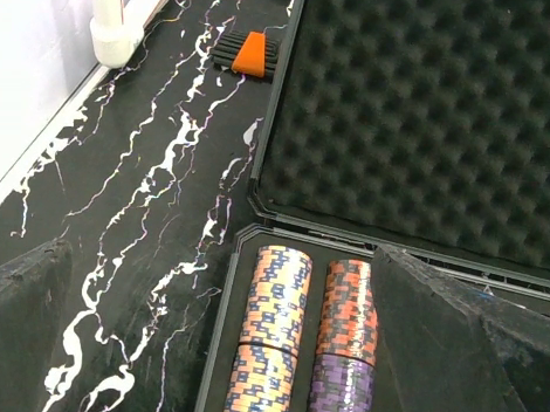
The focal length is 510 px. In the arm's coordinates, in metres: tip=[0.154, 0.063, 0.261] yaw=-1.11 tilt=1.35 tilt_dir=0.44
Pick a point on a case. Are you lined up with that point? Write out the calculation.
Case: pixel (496, 135)
Where the gripper would land if it went straight down: (189, 375)
Error right in the picture ≈ 0.210 m
Error up in the picture ≈ 0.150 m
Picture right, in the arm's axes = (cos(yaw), sin(yaw)) = (cos(-1.11), sin(-1.11)) = (0.445, -0.896)
Picture up, in the arm's axes = (-sin(yaw), cos(yaw)) = (0.896, 0.445)
Move = error right × picture right + error up × picture up = 0.210 × (0.445, -0.896) + 0.150 × (0.896, 0.445) = (0.228, -0.121) m
Goal = tip + move = (0.154, 0.063) + (0.228, -0.121) = (0.382, -0.058) m
Length of the move = √(0.228² + (-0.121)²) = 0.258 m
Lined up (within 0.02 m)? 0.258 ≥ 0.02, so no
